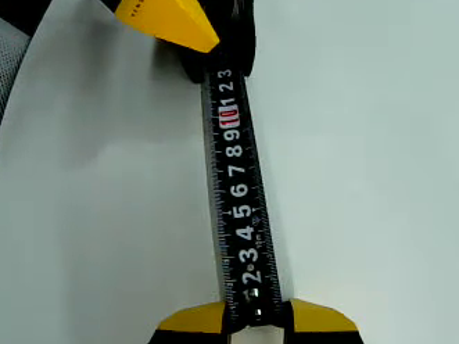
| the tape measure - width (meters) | 0.022 |
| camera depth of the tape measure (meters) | 0.112 |
